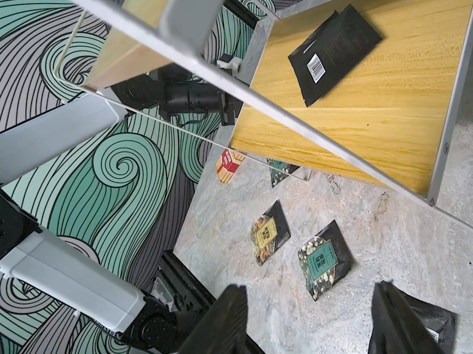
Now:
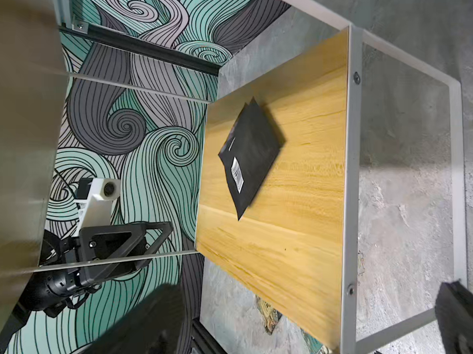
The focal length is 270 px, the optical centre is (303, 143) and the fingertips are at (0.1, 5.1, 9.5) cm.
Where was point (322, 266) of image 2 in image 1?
[416, 130]
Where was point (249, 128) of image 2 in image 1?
[341, 27]
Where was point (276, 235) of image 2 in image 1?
[356, 115]
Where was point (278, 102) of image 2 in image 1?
[381, 8]
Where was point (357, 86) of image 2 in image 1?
out of view
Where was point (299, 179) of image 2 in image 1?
[399, 66]
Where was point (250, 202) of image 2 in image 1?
[325, 92]
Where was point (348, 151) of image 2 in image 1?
[468, 36]
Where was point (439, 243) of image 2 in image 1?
out of view
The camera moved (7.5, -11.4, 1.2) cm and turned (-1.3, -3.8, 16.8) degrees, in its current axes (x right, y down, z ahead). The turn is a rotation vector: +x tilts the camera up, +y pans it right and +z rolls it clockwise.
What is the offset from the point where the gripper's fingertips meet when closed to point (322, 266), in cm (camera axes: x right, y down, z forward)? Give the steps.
Same point in image 1: (416, 130)
Lens distortion: small
Without the rotation = (416, 130) rotated by (1.3, 3.8, -16.8) degrees = (428, 88)
Parallax in y = 88 - 266 = -178 px
Pixels from centre = 88 - 143 = -55 px
Depth = (focal length * move down - pixels from centre * move ahead) / parallax = (270 * (-11.4) - (-55) * 1.2) / (-178) = (-3078 - (-66)) / (-178) = -3012 / (-178) = 16.9 cm
Right of the camera ~ 1.2 cm
Down from the camera ~ 7.2 cm
Offset = (right, down, depth) - fingertips = (1.2, 7.2, 16.9) - (0.1, 5.1, 9.5) = (1.1, 2.1, 7.4) cm
Would closing now pinch that exact spot? no
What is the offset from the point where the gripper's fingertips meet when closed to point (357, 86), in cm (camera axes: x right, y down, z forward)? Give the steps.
Same point in image 1: out of view, so can't triangulate
Depth ~ 18.0 cm
Right of the camera ~ 3.6 cm
Down from the camera ~ -3.6 cm
Offset = (right, down, depth) - fingertips = (3.6, -3.6, 18.0) - (0.1, 5.1, 9.5) = (3.5, -8.7, 8.5) cm
Would closing now pinch that exact spot? no
